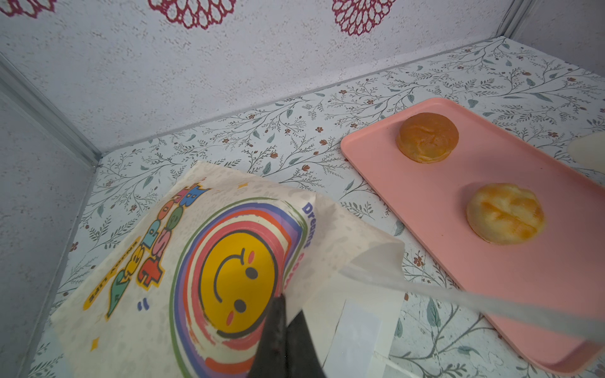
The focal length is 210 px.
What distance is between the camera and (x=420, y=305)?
0.848 ft

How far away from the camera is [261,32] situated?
1.544 ft

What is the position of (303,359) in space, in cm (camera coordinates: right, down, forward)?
(0.6, 4.8, 6.3)

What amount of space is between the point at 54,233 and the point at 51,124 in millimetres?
219

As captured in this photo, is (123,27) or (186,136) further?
(186,136)

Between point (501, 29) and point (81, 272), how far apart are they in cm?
115.4

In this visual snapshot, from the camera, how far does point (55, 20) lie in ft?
1.208

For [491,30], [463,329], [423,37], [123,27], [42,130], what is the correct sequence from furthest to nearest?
[491,30] > [423,37] > [42,130] > [123,27] > [463,329]

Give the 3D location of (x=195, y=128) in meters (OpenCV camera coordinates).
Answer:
(-0.220, -0.136, 0.526)

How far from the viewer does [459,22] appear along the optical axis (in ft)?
1.912

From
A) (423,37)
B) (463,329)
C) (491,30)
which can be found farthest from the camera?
(491,30)

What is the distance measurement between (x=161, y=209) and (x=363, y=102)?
1.561 feet

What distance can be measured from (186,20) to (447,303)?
2.000ft

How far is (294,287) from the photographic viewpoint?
8.9 cm

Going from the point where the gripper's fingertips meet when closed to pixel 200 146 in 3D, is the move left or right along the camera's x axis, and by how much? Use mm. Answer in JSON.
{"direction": "left", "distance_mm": 191}

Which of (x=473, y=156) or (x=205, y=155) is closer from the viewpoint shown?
(x=473, y=156)

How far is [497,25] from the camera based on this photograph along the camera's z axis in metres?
0.623

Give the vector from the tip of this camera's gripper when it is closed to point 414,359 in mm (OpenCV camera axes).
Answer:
(143, 125, 138)

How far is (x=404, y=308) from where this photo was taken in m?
0.259

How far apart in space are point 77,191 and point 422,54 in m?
0.953

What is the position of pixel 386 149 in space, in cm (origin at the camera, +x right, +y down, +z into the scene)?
(19.4, -6.7, 40.5)

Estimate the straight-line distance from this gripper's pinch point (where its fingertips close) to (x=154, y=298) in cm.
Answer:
10.7

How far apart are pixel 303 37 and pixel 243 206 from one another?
507mm

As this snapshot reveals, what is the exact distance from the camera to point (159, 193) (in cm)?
41.8

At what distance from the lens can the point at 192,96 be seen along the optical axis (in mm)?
522

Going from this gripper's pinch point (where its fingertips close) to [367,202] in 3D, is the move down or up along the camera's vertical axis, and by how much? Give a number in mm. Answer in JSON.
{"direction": "up", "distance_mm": 28}

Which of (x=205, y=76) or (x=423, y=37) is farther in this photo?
(x=423, y=37)
